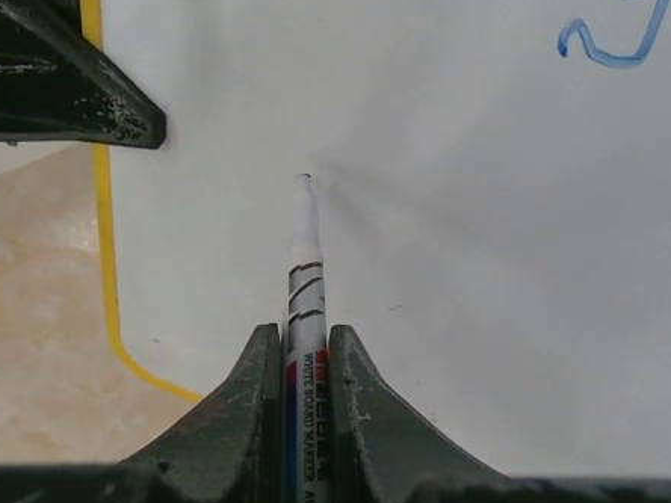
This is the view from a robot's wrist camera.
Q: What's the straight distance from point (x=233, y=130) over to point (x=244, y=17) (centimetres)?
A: 3.6 cm
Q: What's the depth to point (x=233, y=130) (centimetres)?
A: 19.6 cm
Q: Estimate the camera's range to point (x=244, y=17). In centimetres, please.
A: 17.2 cm
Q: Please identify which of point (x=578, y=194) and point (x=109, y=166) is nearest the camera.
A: point (x=578, y=194)
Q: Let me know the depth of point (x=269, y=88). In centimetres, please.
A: 18.2 cm
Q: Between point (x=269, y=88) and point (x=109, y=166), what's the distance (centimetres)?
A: 7.3 cm
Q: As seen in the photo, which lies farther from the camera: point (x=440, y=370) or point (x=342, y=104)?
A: point (x=440, y=370)
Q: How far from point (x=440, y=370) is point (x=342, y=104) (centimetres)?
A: 10.2 cm
